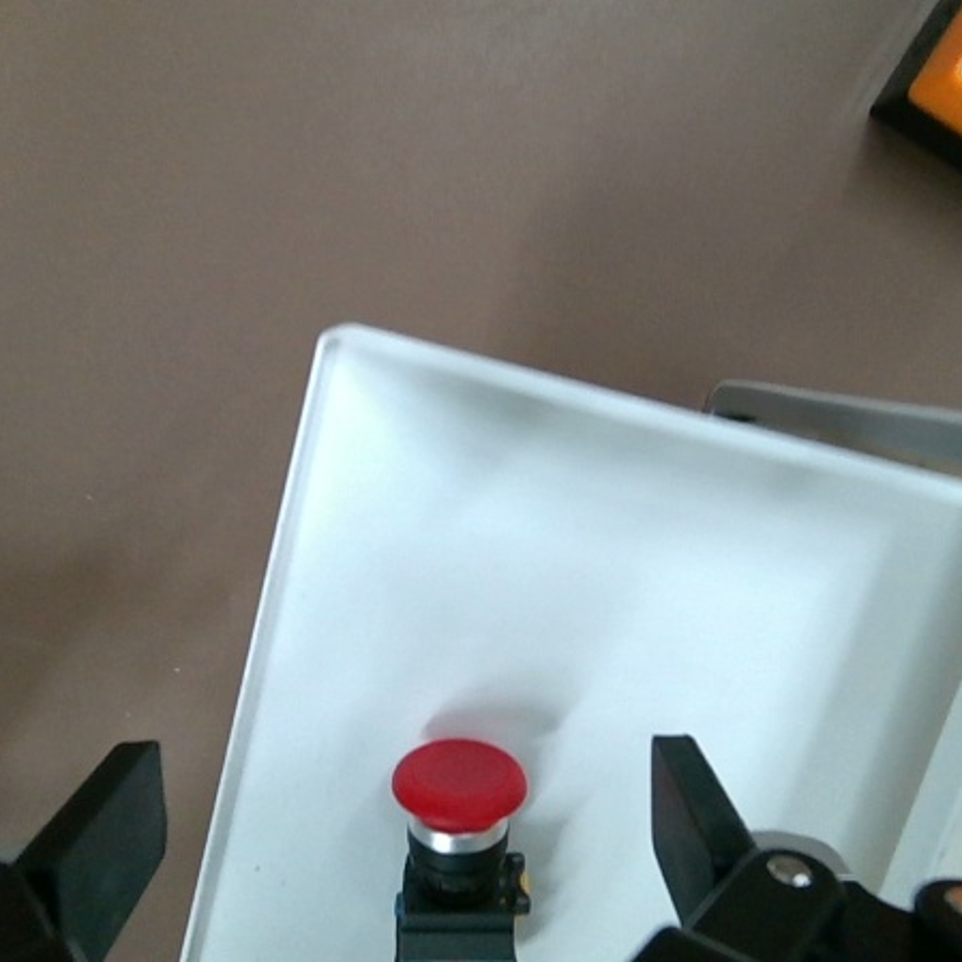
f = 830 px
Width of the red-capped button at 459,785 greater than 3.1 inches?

Nope

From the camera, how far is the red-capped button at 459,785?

0.235 metres from the camera.

